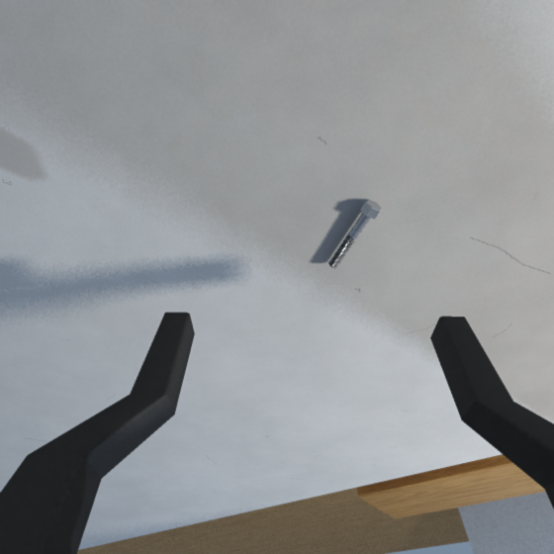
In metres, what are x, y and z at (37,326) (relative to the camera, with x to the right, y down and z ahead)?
(-0.118, 0.025, 0.178)

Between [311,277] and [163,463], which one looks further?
[163,463]

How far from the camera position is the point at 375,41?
99 millimetres

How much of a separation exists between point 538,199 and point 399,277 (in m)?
0.058

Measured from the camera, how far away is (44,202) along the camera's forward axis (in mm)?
131

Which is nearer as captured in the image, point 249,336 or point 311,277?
point 311,277

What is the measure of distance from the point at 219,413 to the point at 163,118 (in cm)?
18.8

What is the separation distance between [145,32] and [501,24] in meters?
0.095

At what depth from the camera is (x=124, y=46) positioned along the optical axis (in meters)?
0.099

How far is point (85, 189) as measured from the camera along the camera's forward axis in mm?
128

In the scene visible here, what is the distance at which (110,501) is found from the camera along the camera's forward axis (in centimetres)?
35.6

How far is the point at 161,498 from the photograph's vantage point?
1.155 ft

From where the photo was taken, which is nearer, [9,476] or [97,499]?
[9,476]

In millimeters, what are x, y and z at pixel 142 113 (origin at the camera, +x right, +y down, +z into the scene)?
(-41, -50, 111)

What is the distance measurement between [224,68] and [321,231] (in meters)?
0.065

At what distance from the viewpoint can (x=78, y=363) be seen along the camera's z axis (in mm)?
199

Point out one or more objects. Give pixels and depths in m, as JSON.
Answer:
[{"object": "bolt", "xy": [359, 225], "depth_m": 0.134}]

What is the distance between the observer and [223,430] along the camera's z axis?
10.08 inches
